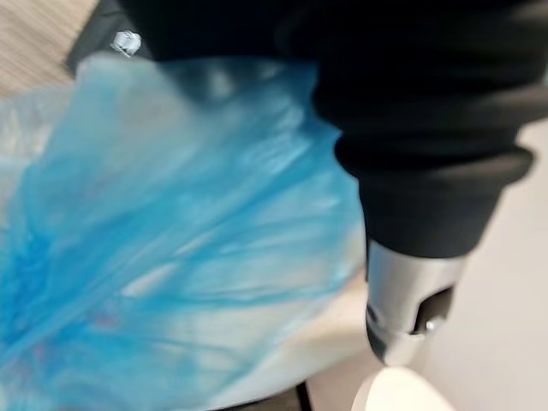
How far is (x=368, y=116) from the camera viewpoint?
66 mm

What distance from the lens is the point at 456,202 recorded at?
72mm

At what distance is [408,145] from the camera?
67 mm

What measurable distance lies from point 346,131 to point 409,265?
5.7cm

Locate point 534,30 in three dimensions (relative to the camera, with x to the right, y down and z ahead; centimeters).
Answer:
(6.1, -4.4, 6.1)

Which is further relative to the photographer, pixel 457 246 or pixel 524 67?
pixel 457 246

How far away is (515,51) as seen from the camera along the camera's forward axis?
2.38 inches

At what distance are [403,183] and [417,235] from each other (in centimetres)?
2.2

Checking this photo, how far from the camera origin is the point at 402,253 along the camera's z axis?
0.314 feet

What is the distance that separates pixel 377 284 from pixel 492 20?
0.323ft

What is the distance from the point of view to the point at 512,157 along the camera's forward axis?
0.07 metres

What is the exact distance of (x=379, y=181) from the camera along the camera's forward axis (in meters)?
0.08

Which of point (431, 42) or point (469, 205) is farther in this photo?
point (469, 205)

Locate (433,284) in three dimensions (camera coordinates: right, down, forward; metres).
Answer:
(0.062, 0.030, 0.107)

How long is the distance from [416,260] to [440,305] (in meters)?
0.04

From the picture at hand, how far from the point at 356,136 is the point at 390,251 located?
47 millimetres

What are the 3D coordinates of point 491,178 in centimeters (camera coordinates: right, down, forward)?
(5.4, -0.9, 6.7)

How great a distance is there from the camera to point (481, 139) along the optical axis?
0.06 m

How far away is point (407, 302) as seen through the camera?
0.12 meters

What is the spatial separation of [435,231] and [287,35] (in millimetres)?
71
